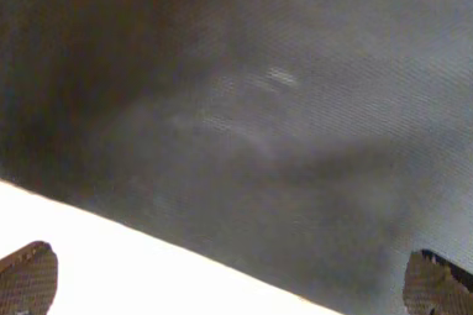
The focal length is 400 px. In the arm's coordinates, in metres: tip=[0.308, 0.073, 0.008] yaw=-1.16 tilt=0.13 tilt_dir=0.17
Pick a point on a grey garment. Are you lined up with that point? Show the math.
Grey garment: at (301, 79)
Going straight down, the gripper lands at: (229, 225)
Error right in the image ~ 0.018 m
Error up in the image ~ 0.041 m
Image right, in the arm's axes = (cos(yaw), sin(yaw)) = (cos(-1.16), sin(-1.16)) = (0.399, -0.917)
Image up, in the arm's axes = (-sin(yaw), cos(yaw)) = (0.917, 0.399)
Move = error right * image right + error up * image up = 0.018 * (0.399, -0.917) + 0.041 * (0.917, 0.399) = (0.045, 0.000) m
New position = tip + move = (0.308, 0.073) + (0.045, 0.000) = (0.353, 0.073) m
Length of the move = sqrt(0.045**2 + 0.000**2) = 0.045 m
Lined up (within 0.02 m)? 0.045 >= 0.02, so no
